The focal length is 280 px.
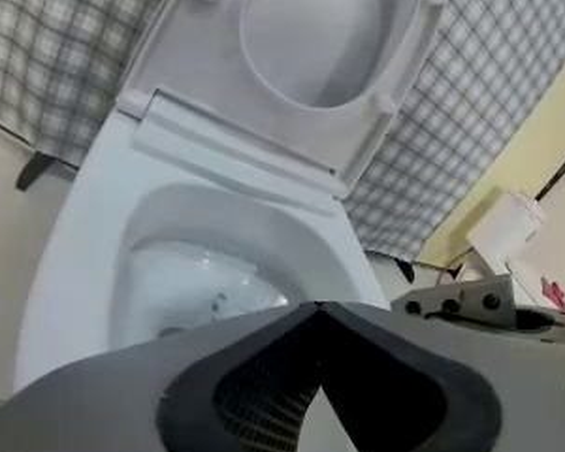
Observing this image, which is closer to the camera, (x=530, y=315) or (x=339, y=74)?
(x=530, y=315)

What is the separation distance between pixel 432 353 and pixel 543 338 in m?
0.155

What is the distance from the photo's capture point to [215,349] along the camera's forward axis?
7.9 cm

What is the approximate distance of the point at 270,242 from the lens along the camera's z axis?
16.26 inches

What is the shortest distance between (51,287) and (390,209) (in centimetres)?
104.1

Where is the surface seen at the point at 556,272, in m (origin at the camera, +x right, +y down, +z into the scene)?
(1.577, 0.373, 1.299)

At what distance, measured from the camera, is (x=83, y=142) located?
0.619 meters

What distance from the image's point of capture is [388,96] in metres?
0.386

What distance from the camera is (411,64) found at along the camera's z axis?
14.41 inches

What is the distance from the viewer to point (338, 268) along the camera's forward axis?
370mm

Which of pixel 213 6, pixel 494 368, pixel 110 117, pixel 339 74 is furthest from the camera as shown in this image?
pixel 339 74

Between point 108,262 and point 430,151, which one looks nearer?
point 108,262

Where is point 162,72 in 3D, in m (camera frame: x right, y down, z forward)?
(-0.149, -0.178, 0.297)

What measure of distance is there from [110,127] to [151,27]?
12.3cm

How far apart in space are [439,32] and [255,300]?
766mm

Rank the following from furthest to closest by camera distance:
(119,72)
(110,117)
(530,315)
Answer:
(119,72)
(110,117)
(530,315)

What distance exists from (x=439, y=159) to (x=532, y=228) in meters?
0.595

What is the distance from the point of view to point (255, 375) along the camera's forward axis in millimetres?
77

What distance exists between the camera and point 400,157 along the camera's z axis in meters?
0.856

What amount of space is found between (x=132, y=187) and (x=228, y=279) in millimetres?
226

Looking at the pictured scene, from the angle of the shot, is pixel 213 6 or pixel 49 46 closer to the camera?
pixel 213 6

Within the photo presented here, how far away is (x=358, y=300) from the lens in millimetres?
333

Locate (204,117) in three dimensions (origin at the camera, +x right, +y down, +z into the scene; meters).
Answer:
(-0.104, -0.137, 0.345)
